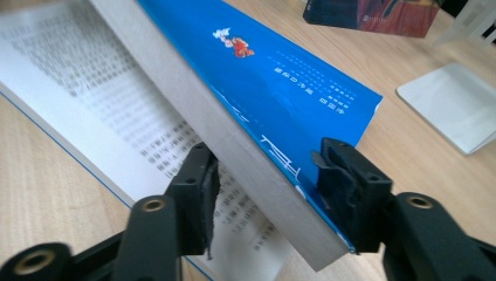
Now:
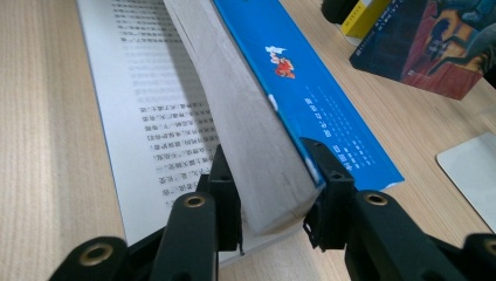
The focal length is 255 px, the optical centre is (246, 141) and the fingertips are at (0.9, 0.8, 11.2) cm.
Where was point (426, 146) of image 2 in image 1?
[386, 82]
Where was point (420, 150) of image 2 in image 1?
[380, 86]
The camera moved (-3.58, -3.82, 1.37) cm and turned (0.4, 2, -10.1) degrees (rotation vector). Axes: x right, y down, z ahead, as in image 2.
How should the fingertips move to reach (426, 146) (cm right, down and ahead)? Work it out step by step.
Match in image 1: (386, 82)
Lens distortion: small
With the camera's turn undone = (386, 82) rotated by (-0.4, -2, 10.1) degrees = (382, 109)
Shift in x = 382 − 426 = -44 px
Pixels from centre = 382 − 246 = 136 px
Depth = (focal length × move right − pixels from centre × move ahead) / shift = (255 × (-3.58) − 136 × 1.37) / (-44) = (-912.9 − 186.32) / (-44) = -1099.22 / (-44) = 25.0 cm
Right of the camera ≈ 17.8 cm
Down from the camera ≈ 0.6 cm
From the fingertips = (right, down, depth) − fingertips = (17.8, 0.6, 25.0) − (0.9, 0.8, 11.2) = (16.9, -0.2, 13.8) cm
Between the fingers? no
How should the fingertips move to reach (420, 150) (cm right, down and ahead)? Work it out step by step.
Match in image 1: (380, 86)
Lens distortion: small
With the camera's turn undone = (380, 86) rotated by (-0.4, -2, 10.1) degrees = (376, 112)
Shift in x = 376 − 420 = -44 px
Pixels from centre = 376 − 246 = 130 px
Depth = (focal length × move right − pixels from centre × move ahead) / shift = (255 × (-3.58) − 130 × 1.37) / (-44) = (-912.9 − 178.1) / (-44) = -1091 / (-44) = 24.8 cm
Right of the camera ≈ 17.1 cm
Down from the camera ≈ 0.9 cm
From the fingertips = (right, down, depth) − fingertips = (17.1, 0.9, 24.8) − (0.9, 0.8, 11.2) = (16.2, 0.1, 13.6) cm
Between the fingers? no
